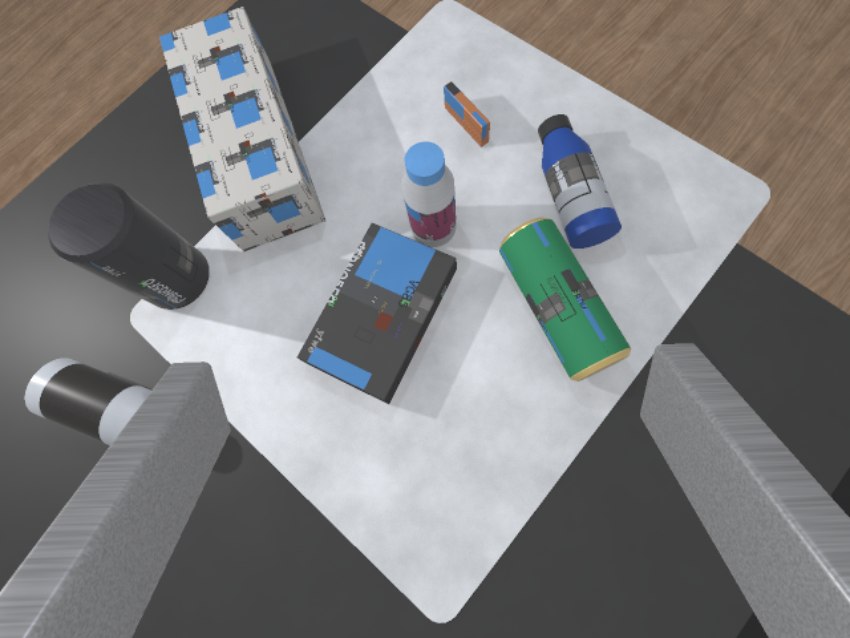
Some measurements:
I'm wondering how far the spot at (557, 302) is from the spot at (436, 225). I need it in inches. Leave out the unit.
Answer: 4.8
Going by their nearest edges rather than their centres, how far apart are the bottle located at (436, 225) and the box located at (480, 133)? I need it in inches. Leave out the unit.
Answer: 3.0
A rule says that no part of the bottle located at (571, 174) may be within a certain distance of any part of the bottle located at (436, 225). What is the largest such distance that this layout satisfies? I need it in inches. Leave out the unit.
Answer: 3.5
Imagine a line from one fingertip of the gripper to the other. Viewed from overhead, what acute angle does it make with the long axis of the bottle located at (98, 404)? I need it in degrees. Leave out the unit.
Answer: 22
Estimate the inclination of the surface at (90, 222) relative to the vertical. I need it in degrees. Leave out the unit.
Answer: 90
